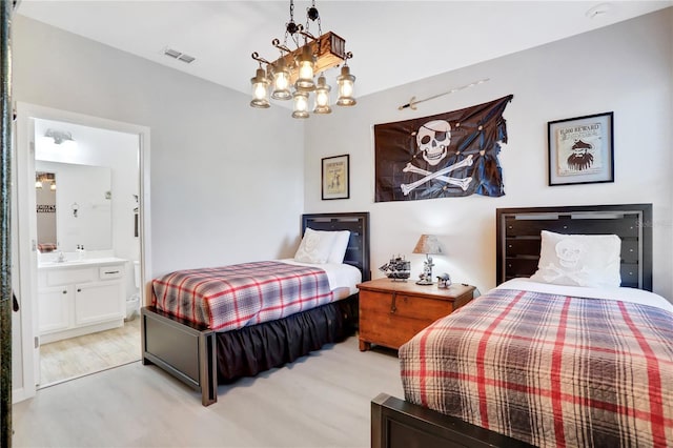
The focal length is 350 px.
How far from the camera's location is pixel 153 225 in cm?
315

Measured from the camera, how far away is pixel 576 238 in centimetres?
255

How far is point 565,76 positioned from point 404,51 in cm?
134

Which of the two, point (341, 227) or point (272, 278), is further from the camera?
point (341, 227)

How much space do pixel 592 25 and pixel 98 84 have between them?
155 inches

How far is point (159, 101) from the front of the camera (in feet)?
10.5

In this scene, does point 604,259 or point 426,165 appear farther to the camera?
point 426,165

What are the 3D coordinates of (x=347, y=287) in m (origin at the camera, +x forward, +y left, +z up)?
(3.65, -0.12, -0.67)

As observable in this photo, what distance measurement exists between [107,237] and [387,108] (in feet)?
12.3

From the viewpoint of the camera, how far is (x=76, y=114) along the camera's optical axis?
270 cm

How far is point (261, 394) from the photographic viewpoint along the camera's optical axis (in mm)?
2467

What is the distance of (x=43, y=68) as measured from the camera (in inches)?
101

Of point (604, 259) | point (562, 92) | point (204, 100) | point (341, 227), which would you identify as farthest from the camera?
point (341, 227)

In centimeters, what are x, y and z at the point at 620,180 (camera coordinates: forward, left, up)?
(262, -216, 33)

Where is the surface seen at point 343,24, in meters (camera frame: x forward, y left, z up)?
(2.62, -0.05, 1.51)

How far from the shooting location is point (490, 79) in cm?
320

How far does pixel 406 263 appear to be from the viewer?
11.5 feet

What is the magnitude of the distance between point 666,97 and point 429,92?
1.83 meters

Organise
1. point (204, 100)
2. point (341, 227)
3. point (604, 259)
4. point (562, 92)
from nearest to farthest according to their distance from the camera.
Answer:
point (604, 259) < point (562, 92) < point (204, 100) < point (341, 227)

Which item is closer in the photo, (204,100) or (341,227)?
(204,100)

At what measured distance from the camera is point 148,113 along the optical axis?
314cm

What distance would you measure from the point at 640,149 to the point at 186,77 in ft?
12.9

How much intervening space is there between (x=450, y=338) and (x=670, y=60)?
272 cm
